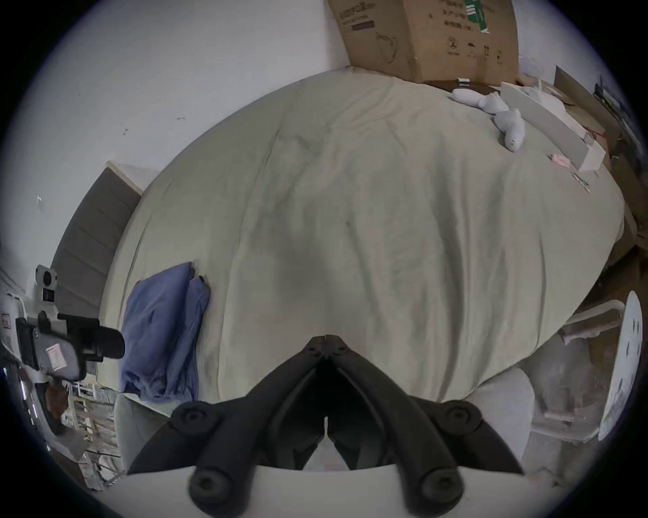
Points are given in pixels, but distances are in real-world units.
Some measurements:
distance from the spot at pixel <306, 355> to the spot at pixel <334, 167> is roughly 23 cm
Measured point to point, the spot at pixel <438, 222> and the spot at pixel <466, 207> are 4 cm apart.
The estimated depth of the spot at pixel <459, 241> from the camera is 14 cm.
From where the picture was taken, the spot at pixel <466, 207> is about 15 cm away.
